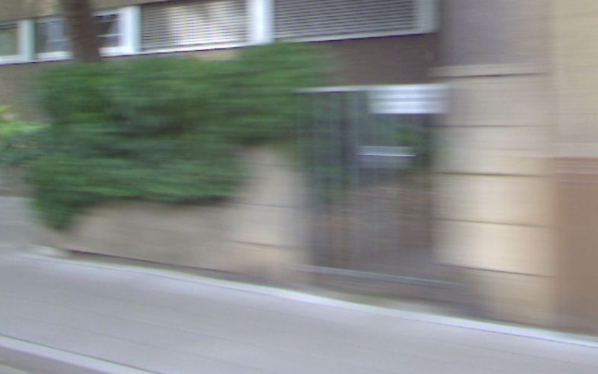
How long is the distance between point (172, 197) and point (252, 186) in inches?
31.7

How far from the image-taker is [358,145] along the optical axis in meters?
11.5

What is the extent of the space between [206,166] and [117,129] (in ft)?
3.85

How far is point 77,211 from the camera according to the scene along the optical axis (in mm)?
7478

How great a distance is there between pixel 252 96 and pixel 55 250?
3073 millimetres

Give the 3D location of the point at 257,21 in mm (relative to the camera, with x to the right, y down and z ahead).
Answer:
(-914, -3604, 16962)

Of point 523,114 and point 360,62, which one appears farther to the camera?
point 360,62

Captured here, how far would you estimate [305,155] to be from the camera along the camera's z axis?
6.00 metres

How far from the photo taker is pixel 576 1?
175 inches

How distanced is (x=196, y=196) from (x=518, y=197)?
9.00ft

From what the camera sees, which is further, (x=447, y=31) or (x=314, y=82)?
(x=447, y=31)

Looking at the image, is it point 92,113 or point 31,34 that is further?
point 31,34

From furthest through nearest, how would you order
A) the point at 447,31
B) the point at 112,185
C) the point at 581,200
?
the point at 447,31 > the point at 112,185 > the point at 581,200

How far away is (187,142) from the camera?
265 inches

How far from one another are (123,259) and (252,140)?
199cm

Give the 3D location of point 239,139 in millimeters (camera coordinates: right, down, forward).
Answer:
(-470, -372, 6107)

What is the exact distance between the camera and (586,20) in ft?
14.1

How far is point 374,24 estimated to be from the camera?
15.2 metres

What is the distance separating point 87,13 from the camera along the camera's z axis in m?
13.7

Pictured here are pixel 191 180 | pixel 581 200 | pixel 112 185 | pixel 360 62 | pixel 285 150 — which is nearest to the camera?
pixel 581 200

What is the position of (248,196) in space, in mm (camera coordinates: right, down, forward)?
(-396, 68, 6171)

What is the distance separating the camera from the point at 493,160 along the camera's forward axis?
4865 mm

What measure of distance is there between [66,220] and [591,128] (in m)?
5.13
